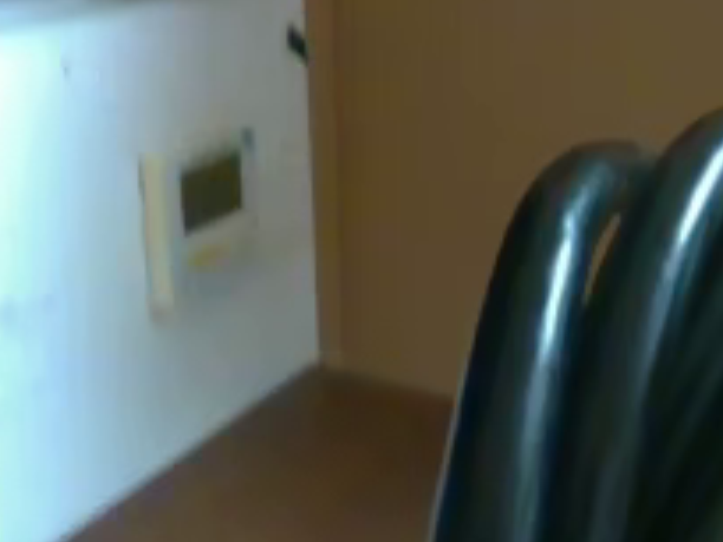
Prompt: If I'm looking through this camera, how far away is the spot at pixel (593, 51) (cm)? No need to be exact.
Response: 92 cm

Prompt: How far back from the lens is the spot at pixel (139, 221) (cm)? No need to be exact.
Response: 89 cm

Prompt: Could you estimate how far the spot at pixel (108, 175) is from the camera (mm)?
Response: 850 mm

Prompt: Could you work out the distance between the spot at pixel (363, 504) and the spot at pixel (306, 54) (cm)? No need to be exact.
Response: 40 cm

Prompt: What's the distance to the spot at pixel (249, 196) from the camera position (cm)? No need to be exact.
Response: 100 cm

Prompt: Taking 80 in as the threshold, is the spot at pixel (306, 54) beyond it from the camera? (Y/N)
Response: N

